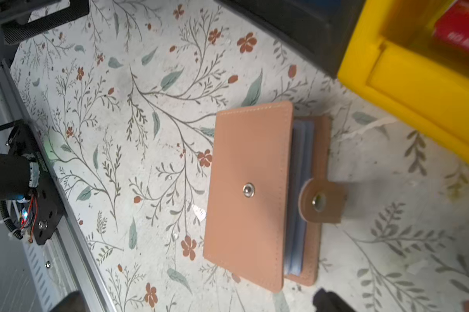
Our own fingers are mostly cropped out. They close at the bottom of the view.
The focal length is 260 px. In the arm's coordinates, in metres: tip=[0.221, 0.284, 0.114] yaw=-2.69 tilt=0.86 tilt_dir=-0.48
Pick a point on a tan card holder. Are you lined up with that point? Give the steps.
Tan card holder: pixel (249, 185)
Spot straight below the gripper: (270, 269)
Gap right in the picture ~ -0.013 m
Gap up in the picture ~ 0.047 m
Picture right, in the arm's axes = (cos(yaw), sin(yaw)) = (cos(-2.69), sin(-2.69)) = (-0.900, -0.436)
Picture up, in the arm's axes = (-sin(yaw), cos(yaw)) = (0.436, -0.900)
Move = gap right * picture right + gap up * picture up = -0.013 * (-0.900, -0.436) + 0.047 * (0.436, -0.900) = (0.032, -0.037) m
Target = tip + move = (0.221, 0.284) + (0.032, -0.037) = (0.253, 0.247) m
Distance to move = sqrt(0.032**2 + (-0.037)**2) = 0.049 m
Lined up (within 0.02 m)? 0.049 >= 0.02, so no
